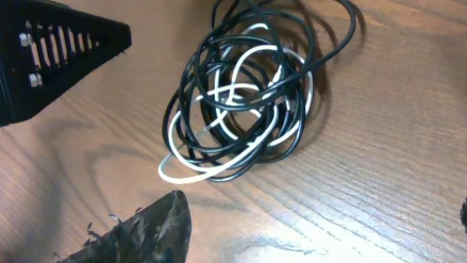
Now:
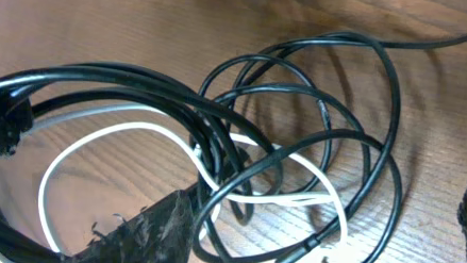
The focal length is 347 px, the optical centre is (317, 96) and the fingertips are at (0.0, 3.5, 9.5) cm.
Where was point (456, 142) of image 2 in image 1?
out of view
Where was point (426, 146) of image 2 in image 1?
[447, 124]
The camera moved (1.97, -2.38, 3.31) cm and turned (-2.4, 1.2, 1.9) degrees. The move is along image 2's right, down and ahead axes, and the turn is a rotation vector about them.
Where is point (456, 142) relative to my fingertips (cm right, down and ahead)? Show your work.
Match in image 1: out of view, so can't triangulate
Depth by eye ≈ 20.5 cm
Right of the camera = (x - centre x) * depth / focal length = (456 - 317) * 20.5 / 347 = 8.2 cm
Down from the camera = (y - centre y) * depth / focal length = (142 - 96) * 20.5 / 347 = 2.7 cm
Offset = (right, down, depth) - fingertips = (8.2, 2.7, 20.5) - (0.0, 3.5, 9.5) = (8.2, -0.8, 11.0) cm
If I closed now, would that point be between the fingertips? no
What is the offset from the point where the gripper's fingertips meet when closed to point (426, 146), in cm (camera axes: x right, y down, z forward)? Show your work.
Match in image 1: (447, 124)
Lens distortion: small
With the camera's turn undone = (447, 124) rotated by (2.4, -1.2, -1.9) degrees = (439, 105)
Shift in y = 105 - 146 = -41 px
Pixels from centre = 105 - 96 = 9 px
Depth = (focal length * move down - pixels from centre * move ahead) / shift = (347 * (-2.38) - 9 * 3.31) / (-41) = (-825.86 - 29.79) / (-41) = -855.65 / (-41) = 20.9 cm
Right of the camera = (x - centre x) * depth / focal length = (426 - 317) * 20.9 / 347 = 6.6 cm
Down from the camera = (y - centre y) * depth / focal length = (146 - 96) * 20.9 / 347 = 3.0 cm
Offset = (right, down, depth) - fingertips = (6.6, 3.0, 20.9) - (0.0, 3.5, 9.5) = (6.6, -0.5, 11.4) cm
If I closed now, would that point be between the fingertips? no
